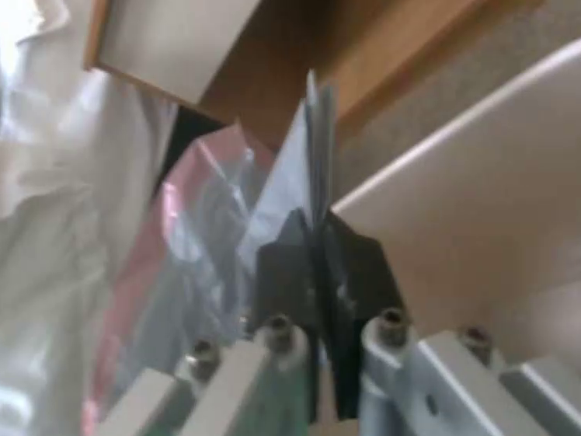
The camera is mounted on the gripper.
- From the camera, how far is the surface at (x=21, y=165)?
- It's 17 inches away.
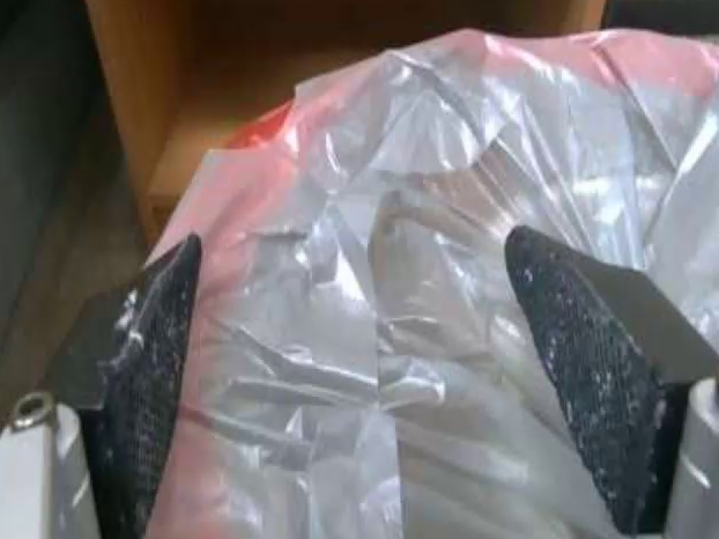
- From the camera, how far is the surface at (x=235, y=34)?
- It's 27 inches away.
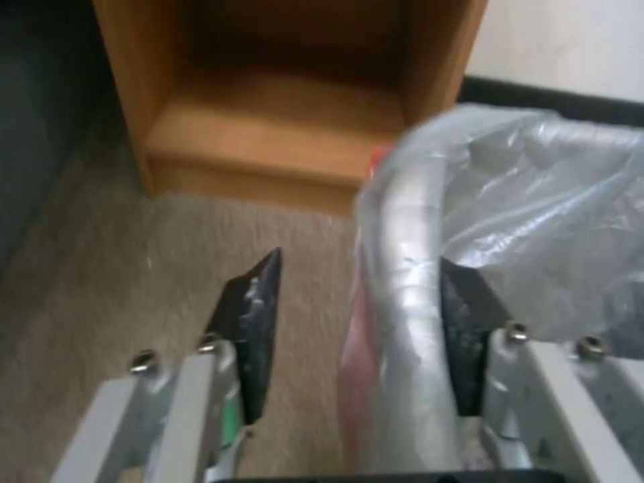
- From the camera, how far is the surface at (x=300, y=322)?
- It's 16 inches away.
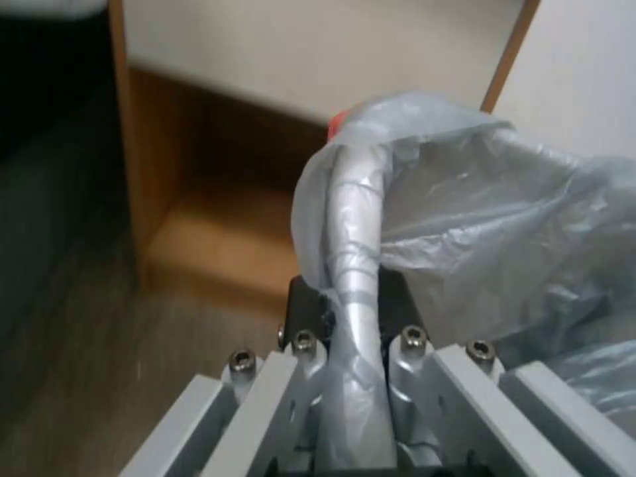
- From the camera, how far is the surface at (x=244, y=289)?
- It's 20 inches away.
